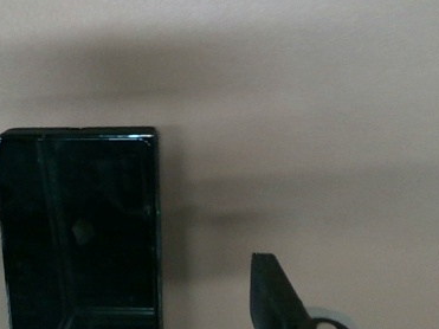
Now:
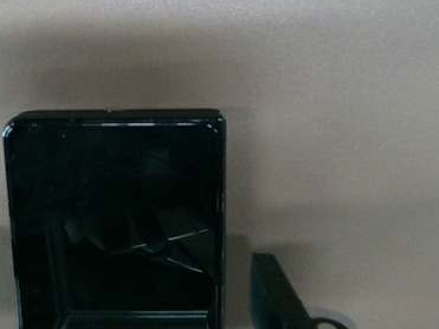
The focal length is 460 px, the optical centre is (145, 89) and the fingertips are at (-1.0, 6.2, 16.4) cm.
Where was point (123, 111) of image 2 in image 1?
[82, 129]
